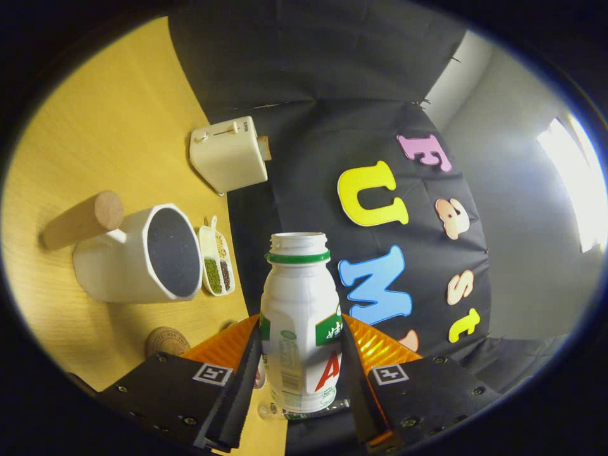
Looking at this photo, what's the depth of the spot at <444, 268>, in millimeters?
about 726 millimeters
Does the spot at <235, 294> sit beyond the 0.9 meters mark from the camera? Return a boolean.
false
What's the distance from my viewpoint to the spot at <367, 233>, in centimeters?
about 74 centimeters
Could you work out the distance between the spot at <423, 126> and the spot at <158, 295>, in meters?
about 1.21 meters
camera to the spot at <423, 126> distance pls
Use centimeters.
about 83 centimeters
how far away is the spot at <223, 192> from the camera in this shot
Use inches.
about 21 inches
